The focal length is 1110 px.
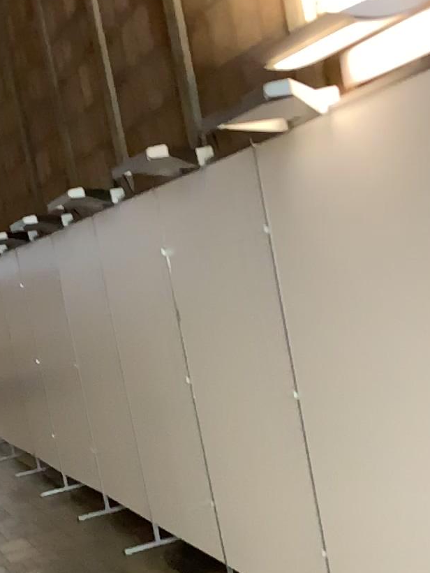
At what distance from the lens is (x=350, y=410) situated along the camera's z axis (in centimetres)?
354

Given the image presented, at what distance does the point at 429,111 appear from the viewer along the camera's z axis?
300 cm

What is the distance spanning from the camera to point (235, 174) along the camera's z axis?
13.4ft

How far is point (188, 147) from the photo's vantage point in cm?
428

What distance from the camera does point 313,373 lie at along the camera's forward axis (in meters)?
3.75

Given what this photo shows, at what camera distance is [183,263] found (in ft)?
15.7

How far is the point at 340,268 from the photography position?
3435mm
